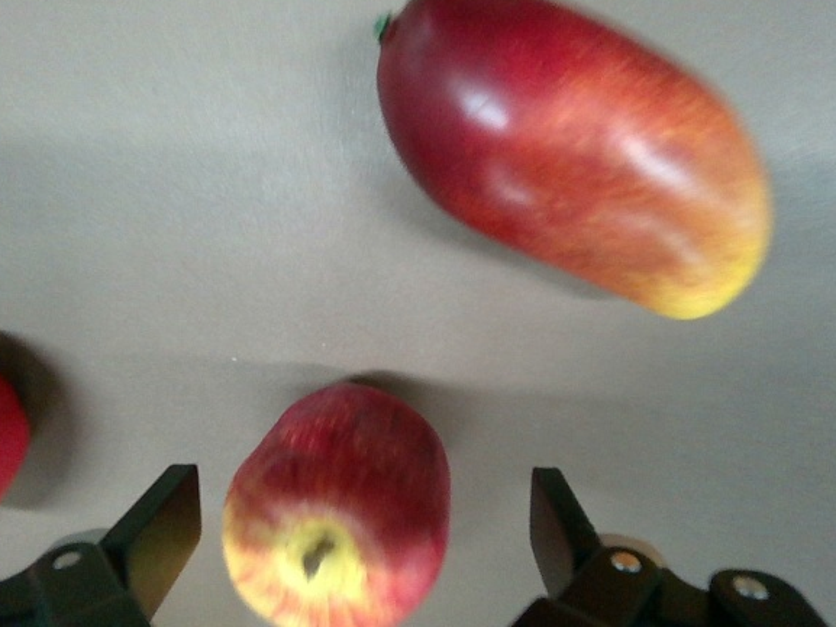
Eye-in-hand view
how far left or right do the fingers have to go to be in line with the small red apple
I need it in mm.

left 6 millimetres

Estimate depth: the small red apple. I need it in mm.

148 millimetres

